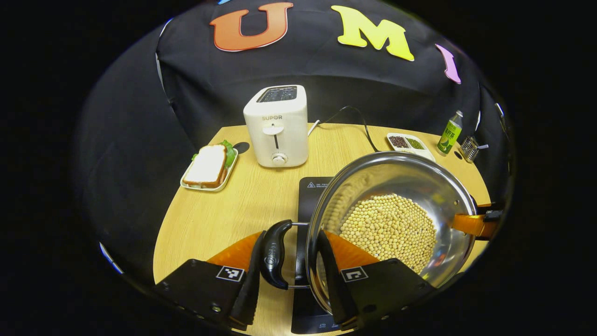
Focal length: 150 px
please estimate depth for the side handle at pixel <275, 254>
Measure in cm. 10.4 cm.
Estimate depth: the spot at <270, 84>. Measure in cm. 42.1 cm.
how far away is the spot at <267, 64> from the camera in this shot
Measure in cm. 36.2 cm.
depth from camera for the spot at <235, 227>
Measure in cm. 23.4 cm.
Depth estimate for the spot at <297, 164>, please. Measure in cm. 32.6 cm.
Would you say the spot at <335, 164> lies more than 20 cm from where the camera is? Yep.
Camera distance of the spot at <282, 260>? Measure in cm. 10.3 cm.
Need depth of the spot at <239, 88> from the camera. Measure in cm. 42.1 cm.
